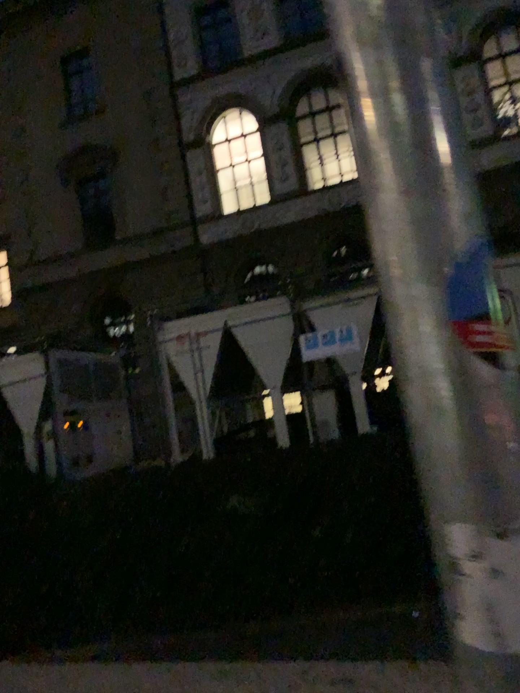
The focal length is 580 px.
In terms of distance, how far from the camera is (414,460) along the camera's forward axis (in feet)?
1.28

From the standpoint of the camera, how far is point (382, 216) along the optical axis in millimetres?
382

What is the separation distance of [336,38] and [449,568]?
381mm

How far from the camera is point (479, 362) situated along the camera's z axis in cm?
35

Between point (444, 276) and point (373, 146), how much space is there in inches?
3.9

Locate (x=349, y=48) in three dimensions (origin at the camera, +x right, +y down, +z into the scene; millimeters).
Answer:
(64, -204, 405)

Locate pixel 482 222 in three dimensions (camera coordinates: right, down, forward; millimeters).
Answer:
(143, -75, 370)

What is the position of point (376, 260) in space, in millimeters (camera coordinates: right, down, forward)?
(81, -55, 398)

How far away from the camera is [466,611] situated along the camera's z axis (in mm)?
352

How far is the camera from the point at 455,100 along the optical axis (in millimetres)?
379

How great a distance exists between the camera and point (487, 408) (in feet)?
1.13

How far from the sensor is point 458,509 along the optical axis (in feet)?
1.15

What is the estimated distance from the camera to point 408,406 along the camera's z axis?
385 millimetres

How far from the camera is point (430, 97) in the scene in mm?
378
